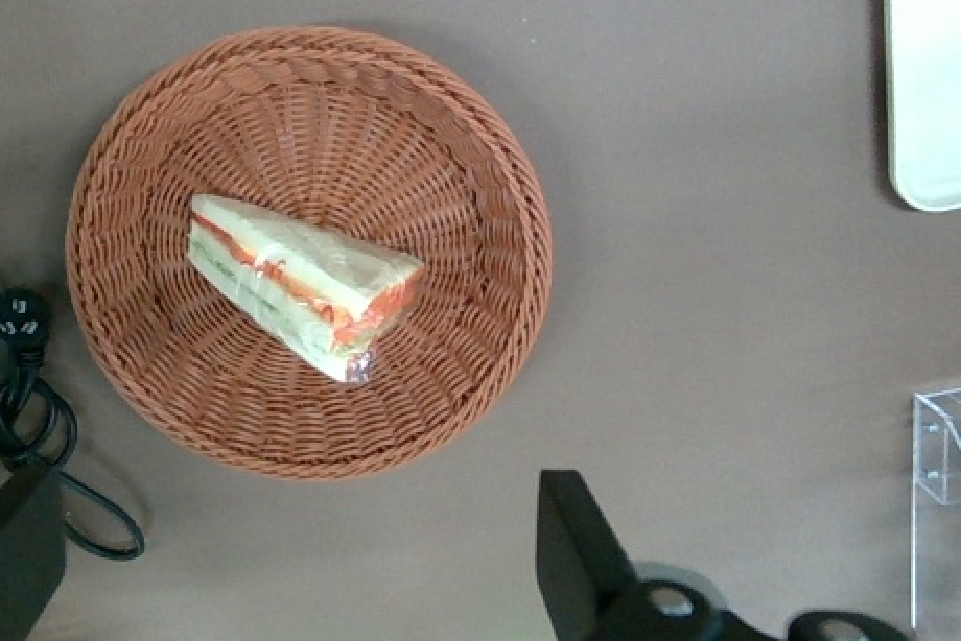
(1) What lateral correction lines the TCP up with the basket @ 466,138?
Solution: right 0.074 m
(2) Sideways, where's the sandwich @ 301,276 compared to the fingertips?
Solution: left 0.022 m
(3) I need the approach-axis distance from the fingertips to the basket @ 466,138.
Solution: 0.332 m
